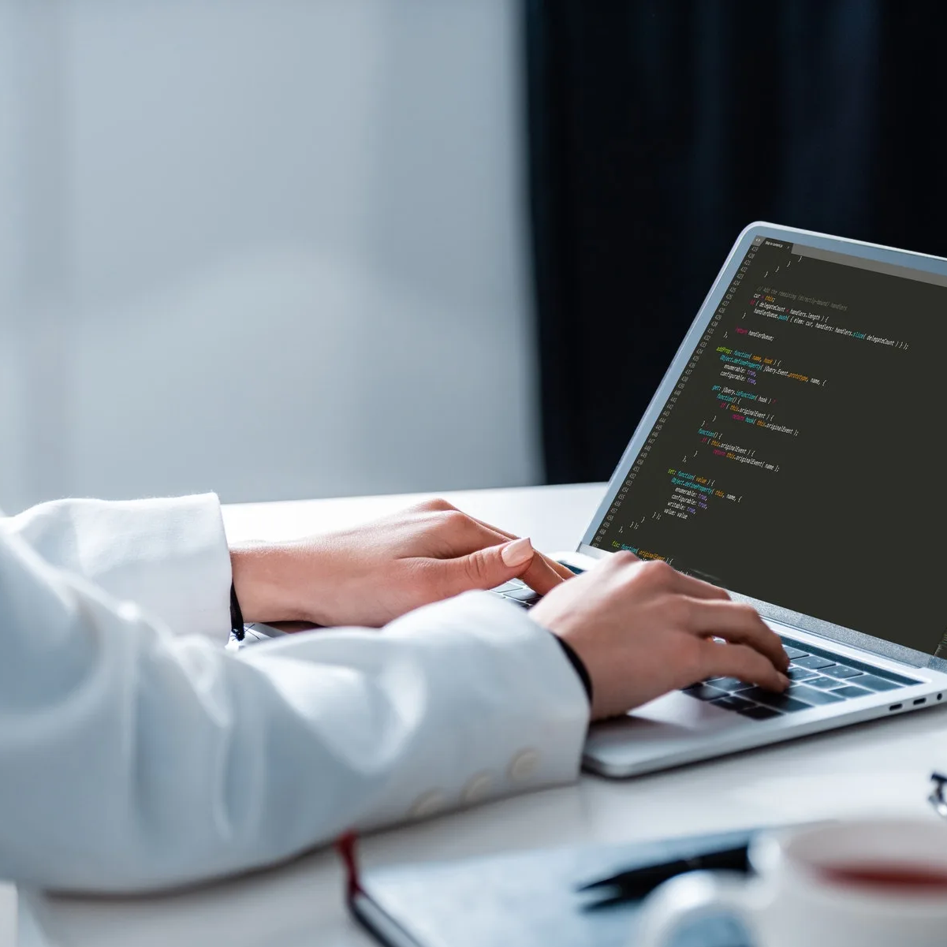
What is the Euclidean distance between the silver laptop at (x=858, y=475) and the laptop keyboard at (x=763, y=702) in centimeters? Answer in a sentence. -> The Euclidean distance from the silver laptop at (x=858, y=475) to the laptop keyboard at (x=763, y=702) measures 18.5 cm.
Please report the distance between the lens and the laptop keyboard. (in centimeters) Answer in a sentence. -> Seen from the camera, the laptop keyboard lies at a depth of 115.3 cm.
